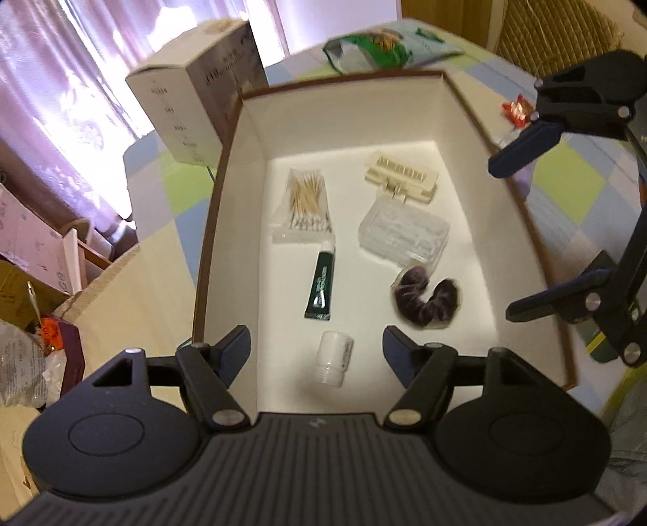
Depth-wise, which is further back, pixel column 279, row 143 or pixel column 333, row 307?
Seen from the camera, of pixel column 279, row 143 and pixel column 333, row 307 the further one is pixel column 279, row 143.
what is distance between pixel column 138, row 279 and pixel column 333, row 307
Give it in millimetres.
Going straight from pixel column 138, row 279 to pixel column 333, row 307 covers 606 millimeters.
Estimate the distance from the camera to pixel column 383, row 285. Give it in millimetres.
The photo places pixel column 383, row 285 at a depth of 301 millimeters.
Camera-to-pixel column 451, row 310 range, in millimetres?
The camera sees pixel column 451, row 310 at a depth of 244 millimeters.
What's the distance from my viewpoint to pixel column 466, row 218, in millimetres?
From the viewpoint of this photo, pixel column 466, row 218 is 317 millimeters away.
Tell me the distance between the camera and pixel column 138, row 279. Give it in millimetres.
The photo places pixel column 138, row 279 at a depth of 676 millimeters.
depth from camera for pixel column 403, row 157
Give it in millimetres.
Pixel column 403, row 157 appears at a camera distance of 375 millimeters.
How far from pixel column 279, row 143 is pixel column 451, row 310, in millimetres?
Pixel column 279, row 143 lies at a distance from pixel column 451, row 310 of about 294 millimeters.
